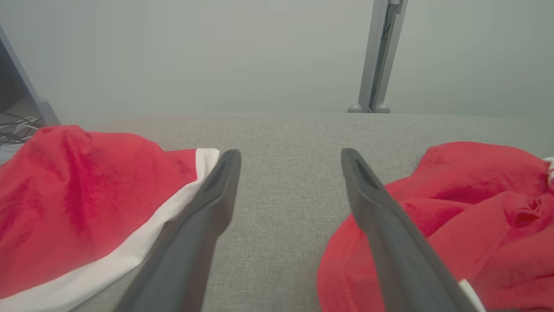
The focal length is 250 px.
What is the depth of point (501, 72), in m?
0.618
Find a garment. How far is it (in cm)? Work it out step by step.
Position in the image: (84, 195)
Edges: (92, 132), (92, 294)
Size in pixels = 294 - 132 = 162 px
Actual size ≈ 13.0 cm
Depth = focal length * actual size / size in pixels = 250 * 13.0 / 162 = 20.1 cm
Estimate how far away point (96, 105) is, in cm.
75.1
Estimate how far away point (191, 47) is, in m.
0.630
